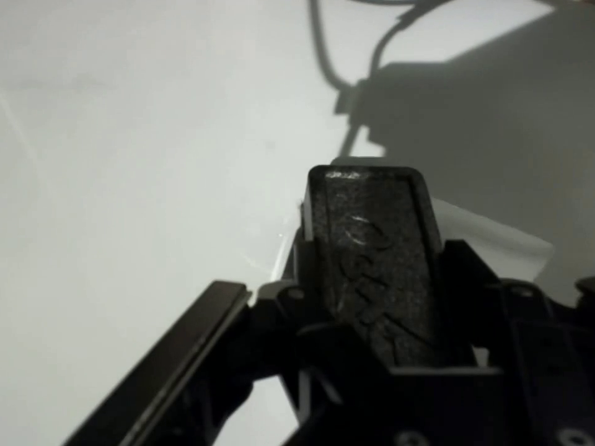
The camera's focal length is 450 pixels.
the spot at column 369, row 337 z-depth = 15.0 cm
distance from the spot at column 189, row 316 to the spot at column 369, row 337 = 6.6 cm
nearest to cam (the spot at column 189, row 316|the dark block at column 370, row 210) = the spot at column 189, row 316
Euclidean the spot at column 173, row 334–the dark block at column 370, row 210 = 9.8 cm
depth reading for the spot at column 173, row 334 = 10.4 cm
the spot at column 577, row 419 camera distance = 7.2 cm
